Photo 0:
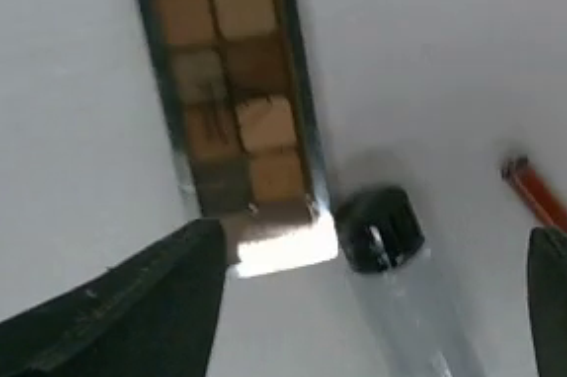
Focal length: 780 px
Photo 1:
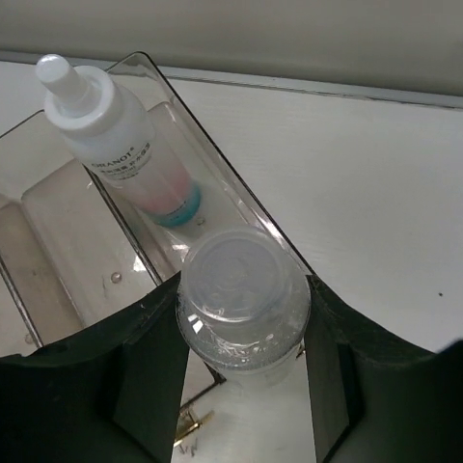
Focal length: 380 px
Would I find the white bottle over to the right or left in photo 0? Right
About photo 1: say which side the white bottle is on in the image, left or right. Left
